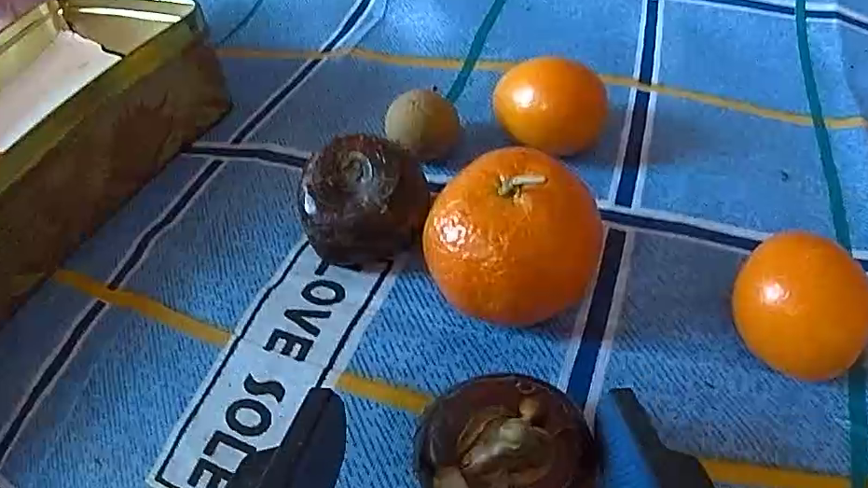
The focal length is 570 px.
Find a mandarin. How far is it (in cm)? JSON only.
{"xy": [514, 231], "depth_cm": 13.3}
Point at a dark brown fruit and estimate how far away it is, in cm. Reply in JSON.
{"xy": [364, 194], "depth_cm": 16.3}
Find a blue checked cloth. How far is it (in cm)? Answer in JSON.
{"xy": [809, 72], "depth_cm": 22.3}
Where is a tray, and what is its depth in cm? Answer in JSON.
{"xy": [94, 89], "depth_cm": 17.4}
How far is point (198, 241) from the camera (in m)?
0.184
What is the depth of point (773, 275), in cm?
12.7
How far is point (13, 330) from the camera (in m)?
0.162
